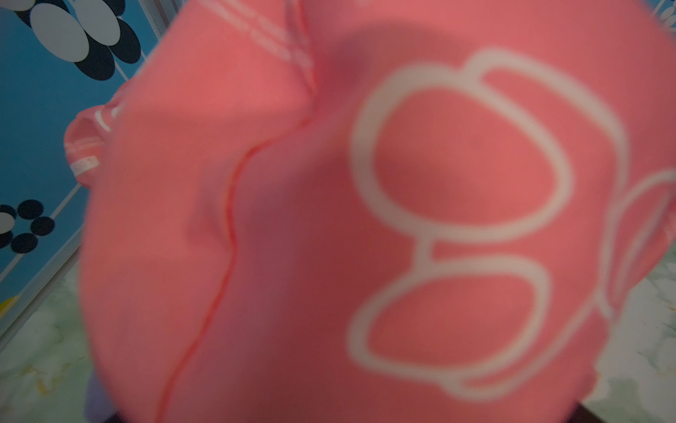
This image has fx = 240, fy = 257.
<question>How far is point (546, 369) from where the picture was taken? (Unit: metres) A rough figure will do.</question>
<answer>Depth: 0.12 m.</answer>
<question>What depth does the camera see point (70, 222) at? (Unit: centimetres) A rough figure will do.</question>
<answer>Roughly 25 cm from the viewpoint.</answer>
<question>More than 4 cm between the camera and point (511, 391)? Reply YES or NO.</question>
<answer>YES.</answer>
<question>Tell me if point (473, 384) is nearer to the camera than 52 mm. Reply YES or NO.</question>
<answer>NO.</answer>
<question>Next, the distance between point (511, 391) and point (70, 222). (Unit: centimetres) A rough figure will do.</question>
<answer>Best guess: 39 cm.</answer>
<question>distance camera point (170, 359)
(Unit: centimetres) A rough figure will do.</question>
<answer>6 cm, roughly.</answer>
